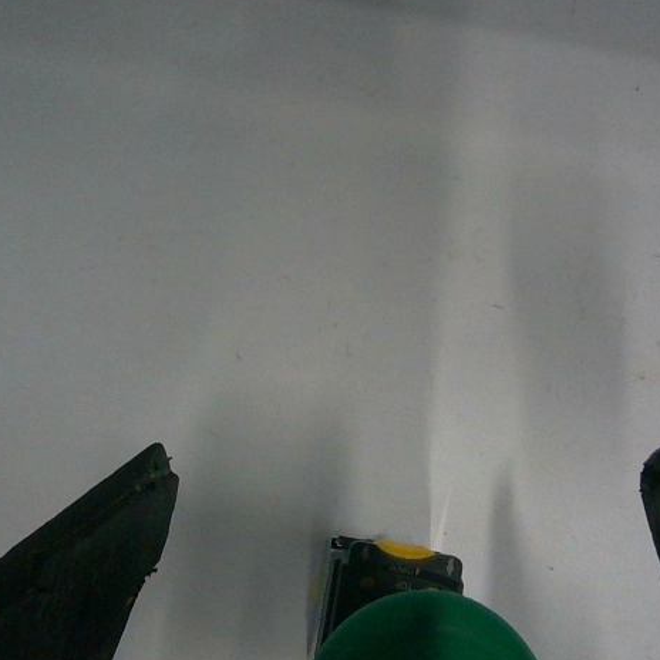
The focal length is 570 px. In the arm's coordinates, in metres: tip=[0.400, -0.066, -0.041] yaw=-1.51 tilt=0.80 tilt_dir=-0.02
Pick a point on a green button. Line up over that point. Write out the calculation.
Green button: at (408, 620)
Going straight down, the gripper lands at: (374, 474)
Error right in the picture: about -0.001 m
Error up in the picture: about -0.023 m
Picture right, in the arm's axes = (cos(yaw), sin(yaw)) = (cos(-1.51), sin(-1.51)) = (0.061, -0.998)
Picture up, in the arm's axes = (-sin(yaw), cos(yaw)) = (0.998, 0.061)
Move = error right * picture right + error up * picture up = -0.001 * (0.061, -0.998) + (-0.023) * (0.998, 0.061) = (-0.023, 0.000) m
New position = tip + move = (0.400, -0.066) + (-0.023, 0.000) = (0.377, -0.066) m
Distance to move = sqrt((-0.023)^2 + 0.000^2) = 0.023 m
Lined up to begin with (within 0.02 m)? 0.023 >= 0.02, so no
